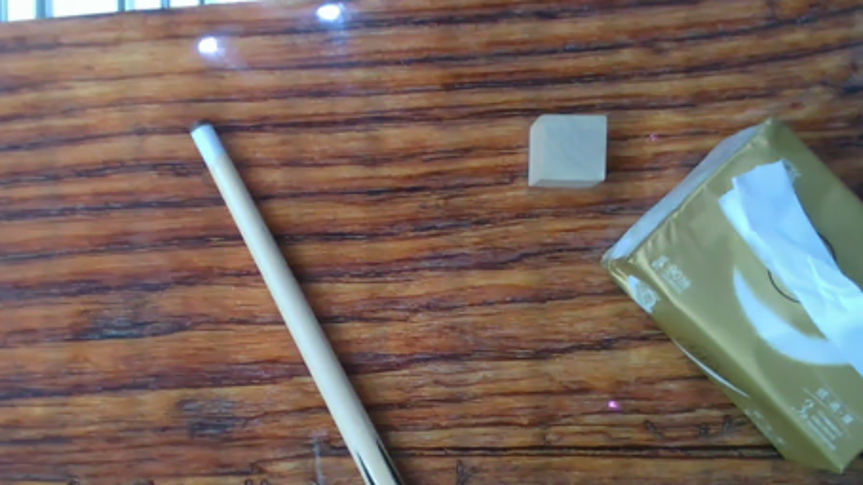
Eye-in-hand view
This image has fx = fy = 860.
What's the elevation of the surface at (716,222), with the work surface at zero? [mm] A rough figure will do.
It's 53 mm up.
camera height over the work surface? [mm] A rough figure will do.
The camera is at 425 mm.
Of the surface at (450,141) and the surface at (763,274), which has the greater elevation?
It's the surface at (763,274).
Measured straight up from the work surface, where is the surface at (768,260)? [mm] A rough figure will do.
Its height is 61 mm.
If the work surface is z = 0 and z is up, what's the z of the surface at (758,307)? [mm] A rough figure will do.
It's 57 mm up.
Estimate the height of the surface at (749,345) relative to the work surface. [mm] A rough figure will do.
It's 54 mm up.
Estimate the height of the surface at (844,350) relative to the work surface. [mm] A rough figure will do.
It's 72 mm up.
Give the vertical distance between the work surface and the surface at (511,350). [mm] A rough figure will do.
It's 0 mm up.
